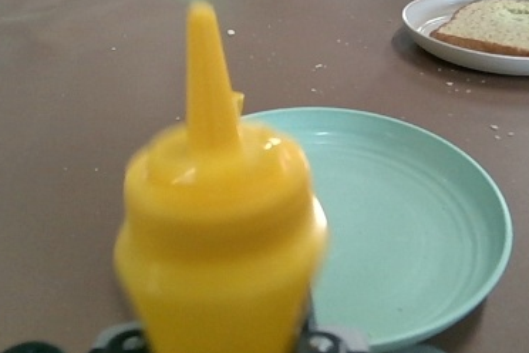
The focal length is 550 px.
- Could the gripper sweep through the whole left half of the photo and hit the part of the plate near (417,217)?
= no
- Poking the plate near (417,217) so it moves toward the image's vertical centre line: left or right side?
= right
